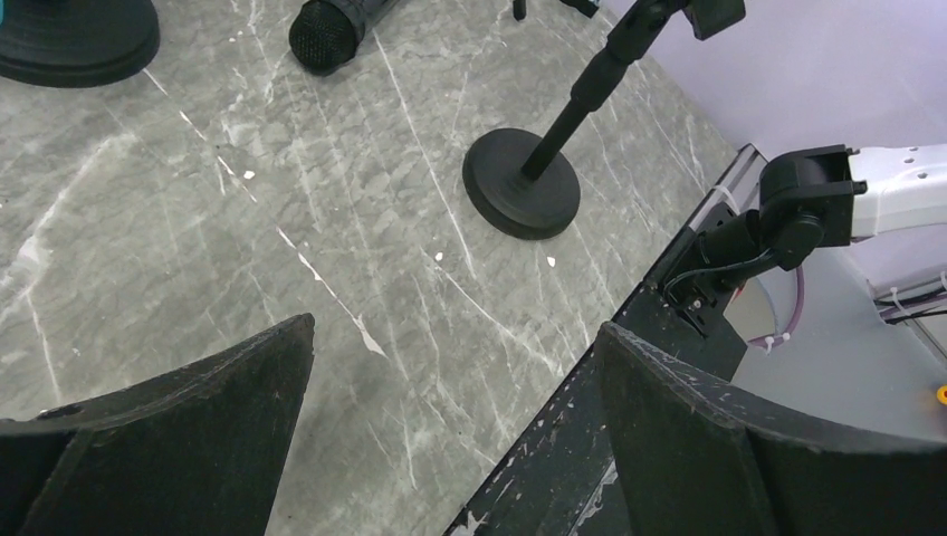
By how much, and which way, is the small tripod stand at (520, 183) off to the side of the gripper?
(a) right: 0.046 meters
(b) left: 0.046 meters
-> a
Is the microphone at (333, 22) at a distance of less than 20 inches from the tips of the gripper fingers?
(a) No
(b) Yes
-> b
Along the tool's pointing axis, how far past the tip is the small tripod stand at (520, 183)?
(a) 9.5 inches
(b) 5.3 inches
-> a
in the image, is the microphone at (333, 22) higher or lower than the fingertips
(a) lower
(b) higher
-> b
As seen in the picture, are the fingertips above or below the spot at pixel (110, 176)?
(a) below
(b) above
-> a
